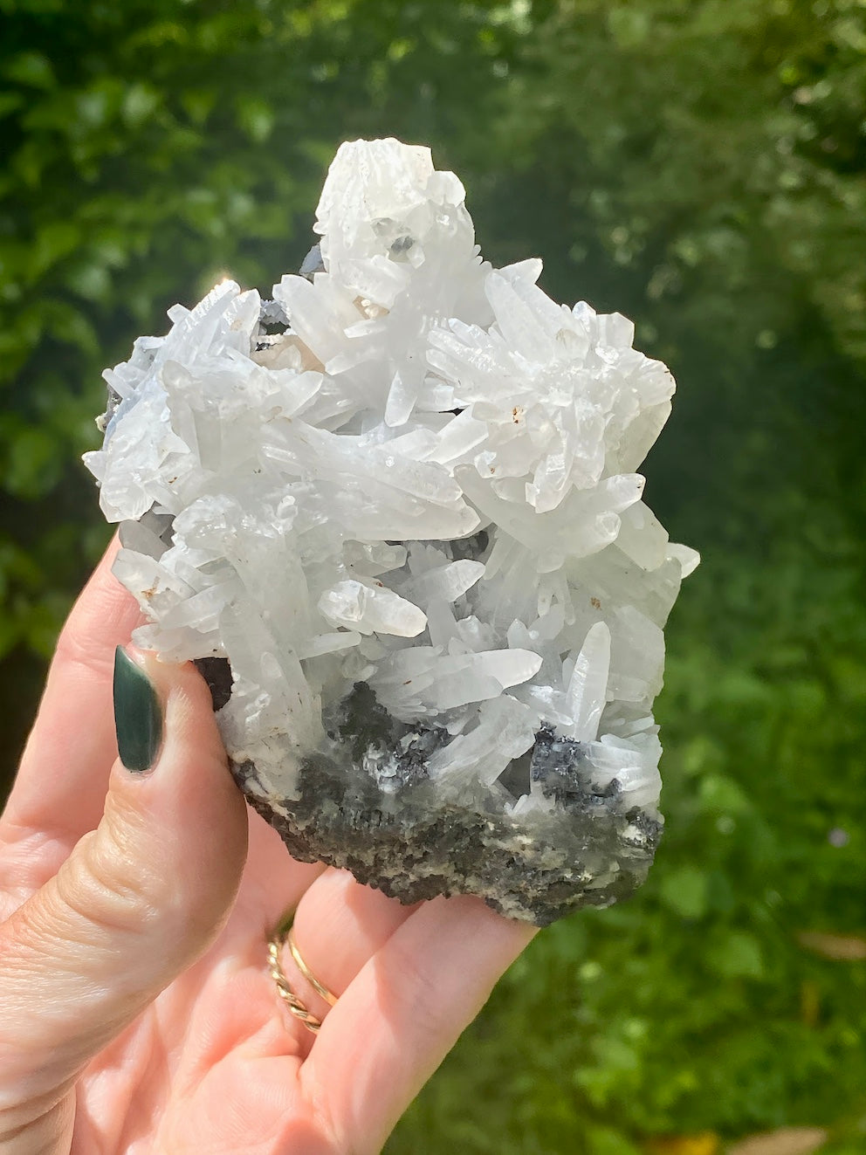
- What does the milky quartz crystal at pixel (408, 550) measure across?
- ~9.1 cm
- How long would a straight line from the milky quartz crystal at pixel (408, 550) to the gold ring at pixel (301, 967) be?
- ~8.8 cm
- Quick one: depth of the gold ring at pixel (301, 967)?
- ~22.8 cm
